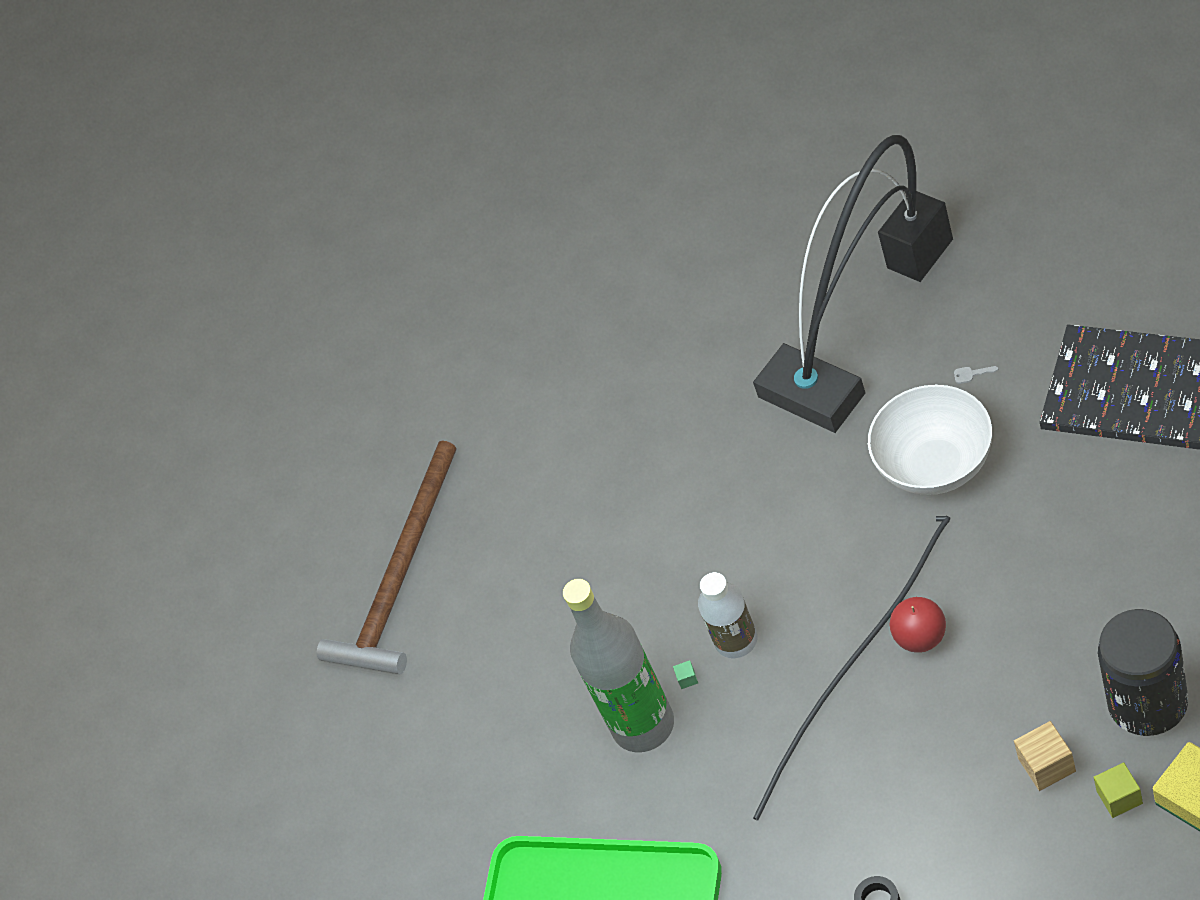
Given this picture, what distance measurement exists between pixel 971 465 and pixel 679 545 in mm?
364

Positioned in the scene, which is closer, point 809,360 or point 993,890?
point 993,890

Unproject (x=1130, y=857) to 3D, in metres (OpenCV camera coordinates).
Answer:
(0.567, 0.436, 2.736)

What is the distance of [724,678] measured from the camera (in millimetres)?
2987

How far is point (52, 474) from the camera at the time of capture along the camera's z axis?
342.6cm

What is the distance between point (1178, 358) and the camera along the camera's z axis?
3061 mm

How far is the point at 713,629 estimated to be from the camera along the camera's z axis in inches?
116.21

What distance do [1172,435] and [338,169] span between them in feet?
4.149

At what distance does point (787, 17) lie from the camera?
3.559 meters

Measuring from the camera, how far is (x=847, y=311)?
3244 mm

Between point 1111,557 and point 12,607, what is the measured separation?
55.18 inches

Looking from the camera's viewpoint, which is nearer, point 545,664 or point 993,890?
point 993,890

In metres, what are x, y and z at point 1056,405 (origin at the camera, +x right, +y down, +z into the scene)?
(0.547, -0.053, 3.067)

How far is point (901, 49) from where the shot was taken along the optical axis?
136.70 inches

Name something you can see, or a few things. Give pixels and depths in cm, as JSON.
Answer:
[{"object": "key", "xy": [969, 373], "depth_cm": 313.9}, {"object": "cube", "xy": [1118, 790], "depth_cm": 274.3}]

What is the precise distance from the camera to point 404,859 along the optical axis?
2958mm

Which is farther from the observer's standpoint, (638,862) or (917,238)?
(917,238)

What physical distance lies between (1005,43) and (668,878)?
1264 millimetres
